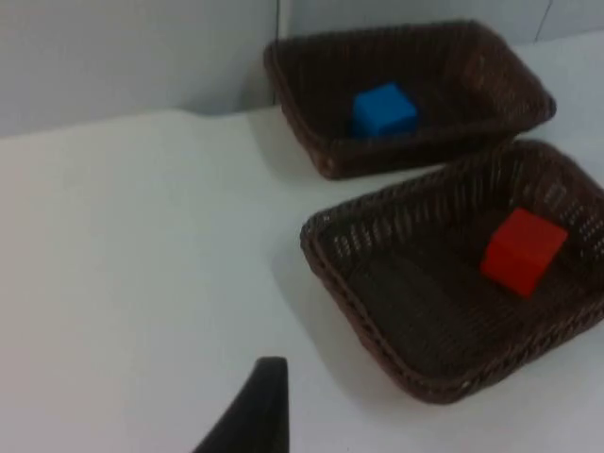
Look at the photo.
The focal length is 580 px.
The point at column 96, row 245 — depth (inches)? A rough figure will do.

That's 21 inches.

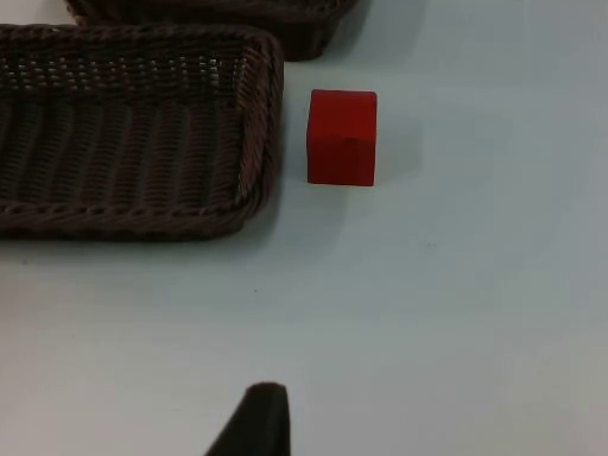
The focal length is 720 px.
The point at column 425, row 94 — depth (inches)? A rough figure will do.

That's 23 inches.

